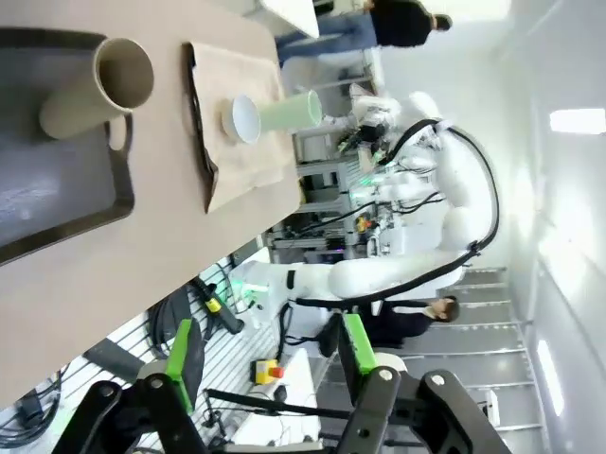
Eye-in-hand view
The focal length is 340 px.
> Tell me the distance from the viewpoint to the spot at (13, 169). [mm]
Approximately 315 millimeters
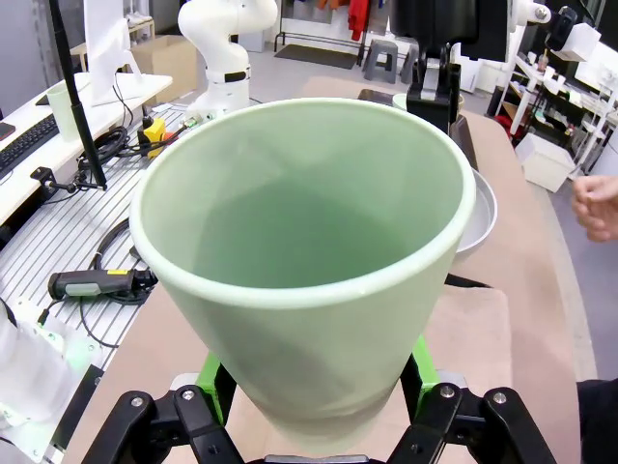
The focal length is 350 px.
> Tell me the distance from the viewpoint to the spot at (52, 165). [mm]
Approximately 714 millimeters
